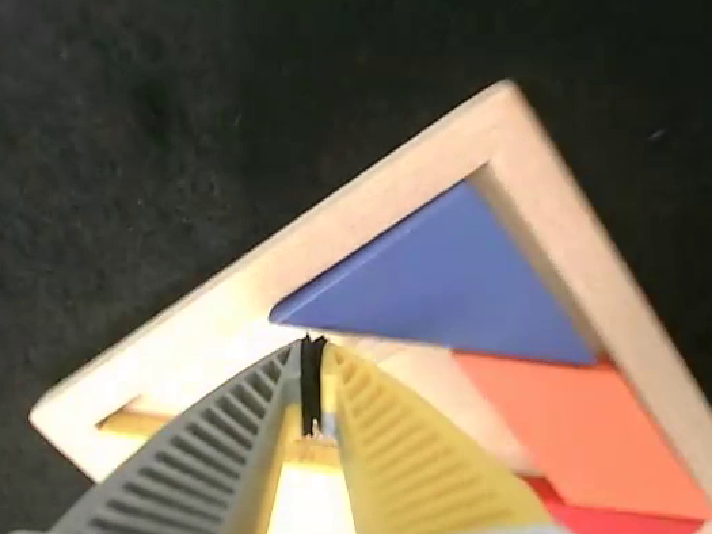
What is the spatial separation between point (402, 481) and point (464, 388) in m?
0.046

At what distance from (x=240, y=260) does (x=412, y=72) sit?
0.157 feet

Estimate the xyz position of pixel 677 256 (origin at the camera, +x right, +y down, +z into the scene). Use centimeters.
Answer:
(6.2, -0.2, 12.2)

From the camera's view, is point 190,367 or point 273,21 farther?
point 190,367

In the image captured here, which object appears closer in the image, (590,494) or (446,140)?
(446,140)

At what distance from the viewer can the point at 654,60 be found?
0.353ft

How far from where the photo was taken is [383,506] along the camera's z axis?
86mm

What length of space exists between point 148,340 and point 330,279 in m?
0.040

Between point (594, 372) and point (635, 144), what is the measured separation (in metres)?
0.044

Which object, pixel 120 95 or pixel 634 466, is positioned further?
pixel 634 466

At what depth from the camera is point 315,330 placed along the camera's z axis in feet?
0.400

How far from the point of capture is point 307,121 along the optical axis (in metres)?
0.112

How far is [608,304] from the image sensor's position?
0.392 feet

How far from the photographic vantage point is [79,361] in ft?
0.432

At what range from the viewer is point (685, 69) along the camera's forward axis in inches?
4.25

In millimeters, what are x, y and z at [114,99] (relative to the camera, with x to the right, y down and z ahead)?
(-43, -30, 110)

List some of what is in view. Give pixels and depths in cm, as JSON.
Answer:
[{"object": "dark blue triangle", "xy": [450, 279], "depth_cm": 11.7}, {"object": "tray", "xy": [559, 206], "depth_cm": 11.3}]

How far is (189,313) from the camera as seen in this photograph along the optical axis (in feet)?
0.401
